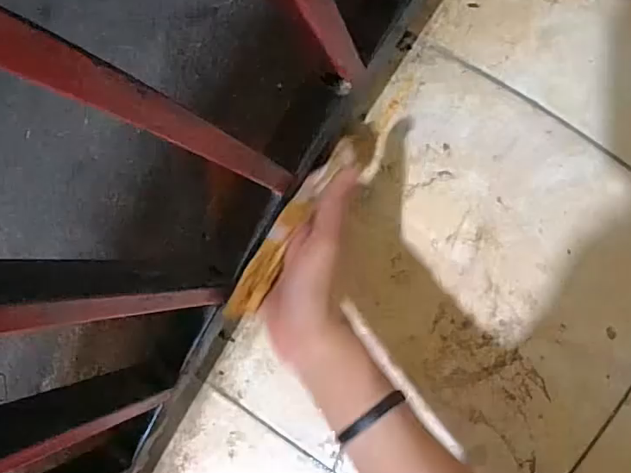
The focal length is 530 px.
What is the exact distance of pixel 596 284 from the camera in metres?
0.430

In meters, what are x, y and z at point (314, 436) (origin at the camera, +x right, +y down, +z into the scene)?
(-0.001, 0.191, 0.482)

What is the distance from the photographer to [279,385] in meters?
0.494

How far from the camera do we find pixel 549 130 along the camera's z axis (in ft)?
1.484

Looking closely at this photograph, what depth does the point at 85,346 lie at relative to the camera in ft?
2.132

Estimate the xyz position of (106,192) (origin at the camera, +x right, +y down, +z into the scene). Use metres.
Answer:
(-0.283, -0.067, 0.681)

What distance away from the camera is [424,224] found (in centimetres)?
47.2

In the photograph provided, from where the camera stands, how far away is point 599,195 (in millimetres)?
436

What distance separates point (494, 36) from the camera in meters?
0.469

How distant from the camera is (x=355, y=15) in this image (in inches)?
15.05

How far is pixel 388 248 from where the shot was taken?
48.0 centimetres

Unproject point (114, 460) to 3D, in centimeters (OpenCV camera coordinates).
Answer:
(-18.2, 19.7, 42.0)
